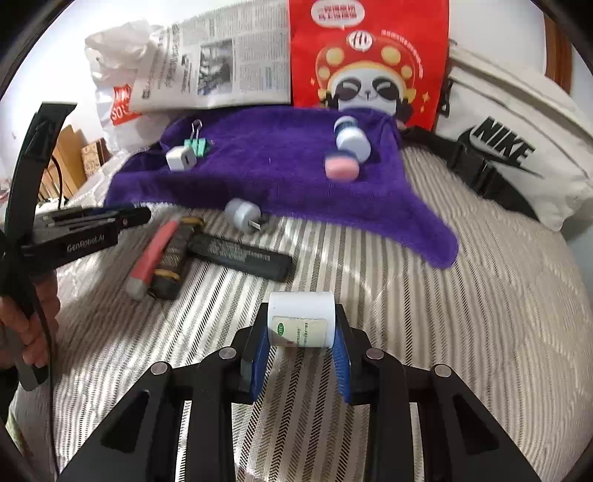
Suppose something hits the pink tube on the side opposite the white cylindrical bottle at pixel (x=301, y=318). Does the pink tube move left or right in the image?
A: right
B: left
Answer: A
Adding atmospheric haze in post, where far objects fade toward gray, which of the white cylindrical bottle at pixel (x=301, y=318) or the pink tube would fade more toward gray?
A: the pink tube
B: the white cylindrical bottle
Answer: A
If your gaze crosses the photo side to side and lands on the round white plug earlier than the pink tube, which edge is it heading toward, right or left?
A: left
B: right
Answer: A
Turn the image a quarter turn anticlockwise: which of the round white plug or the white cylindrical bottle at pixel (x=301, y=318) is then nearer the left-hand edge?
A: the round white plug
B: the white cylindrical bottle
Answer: A
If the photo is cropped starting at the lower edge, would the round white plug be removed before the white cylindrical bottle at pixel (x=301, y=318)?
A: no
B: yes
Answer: A
